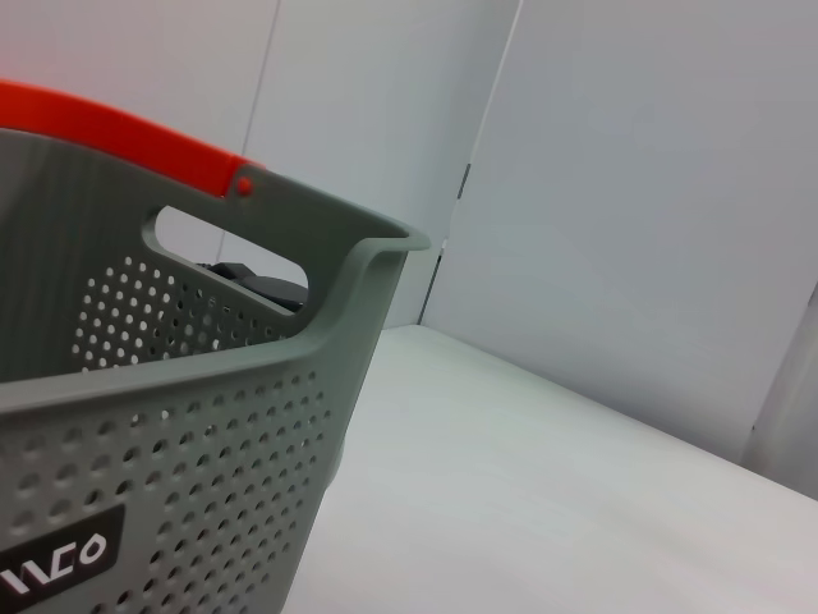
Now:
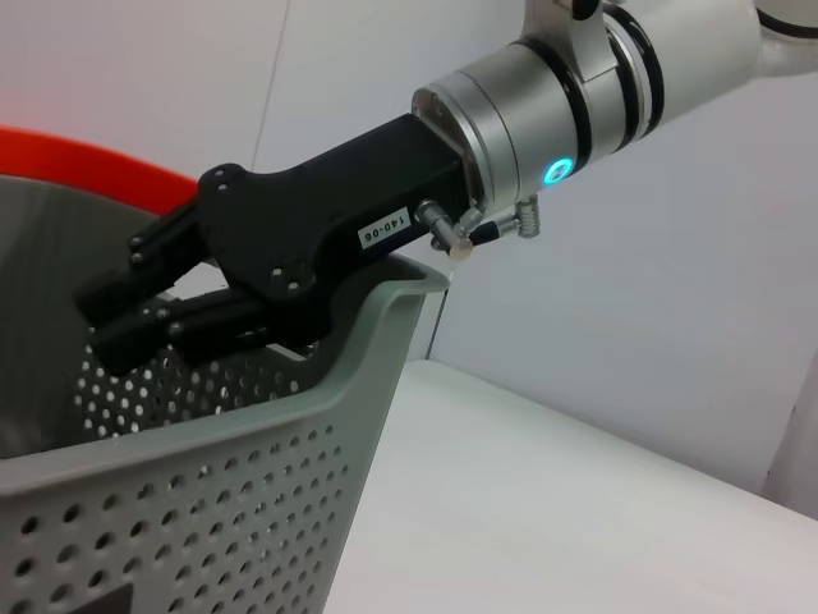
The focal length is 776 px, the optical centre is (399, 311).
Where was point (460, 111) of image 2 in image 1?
moved
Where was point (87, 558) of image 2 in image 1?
[83, 477]
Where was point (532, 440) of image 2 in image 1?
[516, 404]
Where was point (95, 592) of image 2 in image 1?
[90, 510]
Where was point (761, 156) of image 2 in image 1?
[751, 131]
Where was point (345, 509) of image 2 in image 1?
[327, 453]
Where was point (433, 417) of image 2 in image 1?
[421, 379]
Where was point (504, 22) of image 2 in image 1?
out of view
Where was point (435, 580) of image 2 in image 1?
[414, 528]
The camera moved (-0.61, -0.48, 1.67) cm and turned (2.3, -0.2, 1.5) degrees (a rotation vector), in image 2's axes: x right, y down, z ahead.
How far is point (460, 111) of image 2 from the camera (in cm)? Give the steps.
Same point in image 1: it moved, so can't triangulate
Depth: about 27.0 cm
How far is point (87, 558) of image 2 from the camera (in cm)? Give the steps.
Same point in image 1: (83, 477)
Lens distortion: small
Without the rotation = (83, 477) rotated by (-2.3, 0.2, -1.5) degrees = (88, 518)
Shift in y = 518 - 558 = -40 px
Pixels from centre = 518 - 311 = 207 px
Depth = (focal length * move down - pixels from centre * move ahead) / shift = (776 * (-0.48) - 207 * 1.67) / (-40) = (-372.48 - 345.69) / (-40) = -718.17 / (-40) = 18.0 cm
